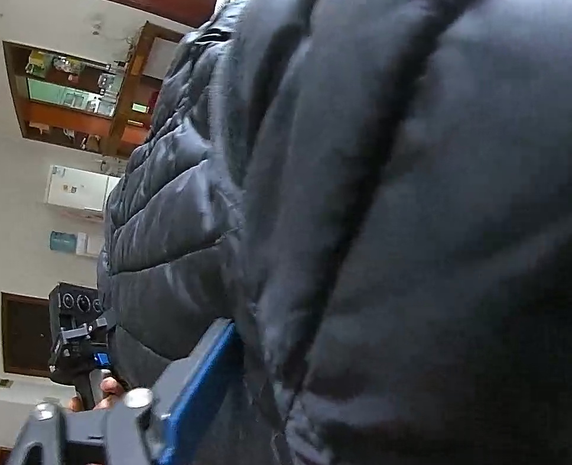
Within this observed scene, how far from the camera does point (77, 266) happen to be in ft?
11.420

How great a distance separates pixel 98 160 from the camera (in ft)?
12.106

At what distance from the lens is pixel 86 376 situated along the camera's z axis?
0.348 meters

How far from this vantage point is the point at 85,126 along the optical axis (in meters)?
3.356

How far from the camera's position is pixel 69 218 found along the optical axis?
11.316ft

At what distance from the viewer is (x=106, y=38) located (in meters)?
1.978

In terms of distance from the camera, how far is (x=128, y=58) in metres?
2.104

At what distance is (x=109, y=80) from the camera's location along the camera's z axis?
220.9 cm
